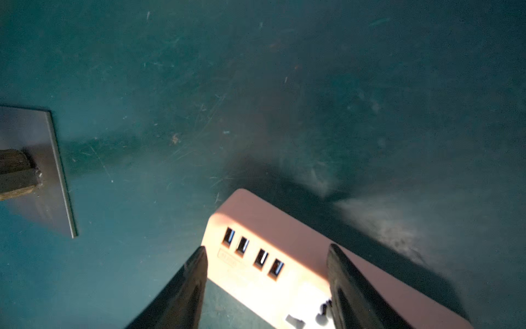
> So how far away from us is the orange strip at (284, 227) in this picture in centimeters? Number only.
11
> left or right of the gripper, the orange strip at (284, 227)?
right
